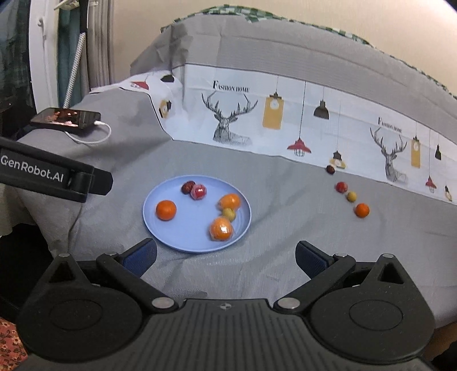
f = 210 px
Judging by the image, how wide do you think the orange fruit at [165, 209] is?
3.9 centimetres

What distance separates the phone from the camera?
32.7 centimetres

